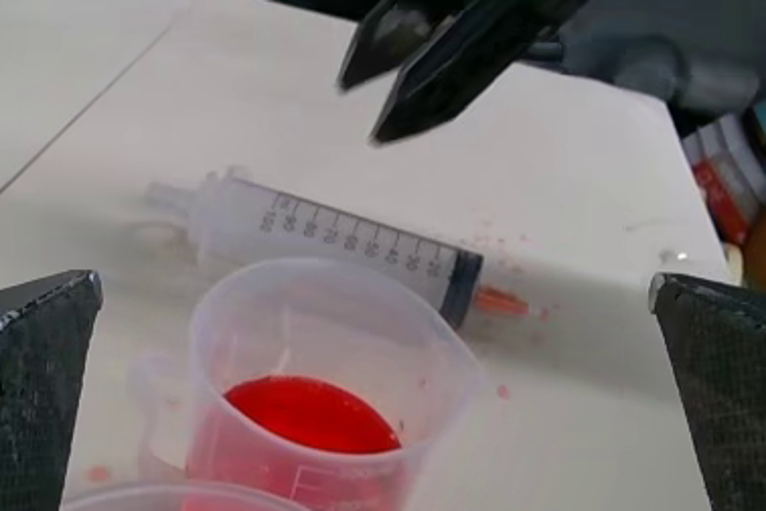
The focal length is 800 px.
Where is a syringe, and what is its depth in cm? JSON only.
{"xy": [244, 222], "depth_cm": 35.4}
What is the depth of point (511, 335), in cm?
35.5
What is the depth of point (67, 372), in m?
0.087
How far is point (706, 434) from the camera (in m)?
0.085
